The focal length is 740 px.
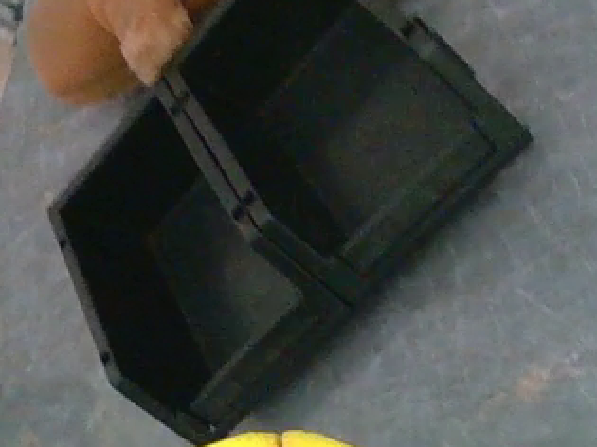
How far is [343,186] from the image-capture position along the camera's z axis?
0.436 m

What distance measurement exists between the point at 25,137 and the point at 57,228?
241 mm

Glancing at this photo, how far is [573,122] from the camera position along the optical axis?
364 mm

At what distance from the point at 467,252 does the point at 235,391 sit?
0.143 meters

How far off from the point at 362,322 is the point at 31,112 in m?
0.419

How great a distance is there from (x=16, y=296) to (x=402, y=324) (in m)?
0.362

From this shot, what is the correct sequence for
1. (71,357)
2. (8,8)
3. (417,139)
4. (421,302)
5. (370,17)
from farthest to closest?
1. (8,8)
2. (71,357)
3. (370,17)
4. (417,139)
5. (421,302)

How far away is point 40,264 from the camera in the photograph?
0.602 meters

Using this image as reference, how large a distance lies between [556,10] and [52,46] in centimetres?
32.8

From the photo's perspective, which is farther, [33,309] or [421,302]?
[33,309]

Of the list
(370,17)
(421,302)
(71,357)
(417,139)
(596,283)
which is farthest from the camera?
(71,357)

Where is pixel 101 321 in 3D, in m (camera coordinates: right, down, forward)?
(-0.111, 0.055, 0.417)

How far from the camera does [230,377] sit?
0.398 m

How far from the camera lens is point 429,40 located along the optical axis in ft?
1.089

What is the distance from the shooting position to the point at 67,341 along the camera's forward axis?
55.5cm

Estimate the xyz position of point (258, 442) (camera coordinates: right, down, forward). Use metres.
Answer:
(-0.005, 0.025, 0.087)

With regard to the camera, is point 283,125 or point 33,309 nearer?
point 283,125

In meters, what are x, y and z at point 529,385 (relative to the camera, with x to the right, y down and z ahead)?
(0.106, 0.074, 0.345)

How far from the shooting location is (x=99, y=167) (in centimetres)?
46.0

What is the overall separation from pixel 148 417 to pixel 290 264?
183 mm

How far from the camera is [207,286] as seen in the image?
0.479m

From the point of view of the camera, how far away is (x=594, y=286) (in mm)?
339
